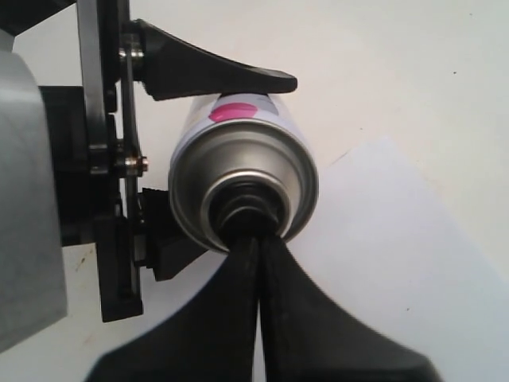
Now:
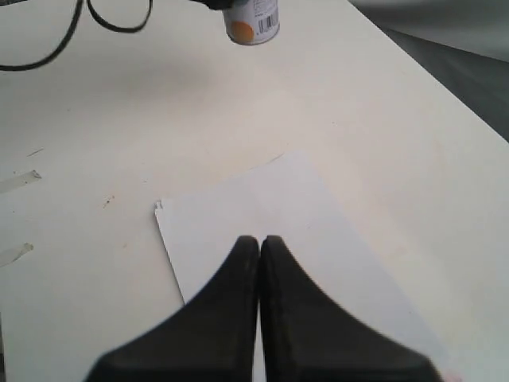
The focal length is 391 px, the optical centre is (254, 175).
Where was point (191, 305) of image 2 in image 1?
on the gripper
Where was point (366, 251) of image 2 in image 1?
out of view
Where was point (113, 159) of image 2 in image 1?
hidden
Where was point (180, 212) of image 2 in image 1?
hidden
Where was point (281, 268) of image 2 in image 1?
on the gripper
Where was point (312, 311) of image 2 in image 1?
on the gripper
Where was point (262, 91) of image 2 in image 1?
[324, 29]
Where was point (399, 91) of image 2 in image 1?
out of view
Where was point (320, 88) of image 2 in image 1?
out of view
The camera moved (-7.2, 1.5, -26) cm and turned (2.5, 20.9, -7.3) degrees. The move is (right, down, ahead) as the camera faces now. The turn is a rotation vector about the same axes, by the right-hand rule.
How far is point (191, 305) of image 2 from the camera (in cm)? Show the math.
Same point in image 1: it moves with the camera, so can't triangulate
Depth ≈ 7.7 cm
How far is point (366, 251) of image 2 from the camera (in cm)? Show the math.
Same point in image 1: out of view, so can't triangulate
Depth ≈ 47.7 cm
